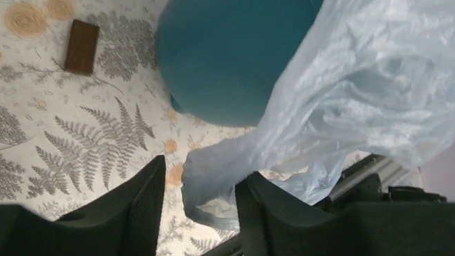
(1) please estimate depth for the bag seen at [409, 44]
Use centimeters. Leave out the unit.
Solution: 11.3
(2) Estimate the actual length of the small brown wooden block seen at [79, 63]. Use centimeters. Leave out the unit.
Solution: 6.0
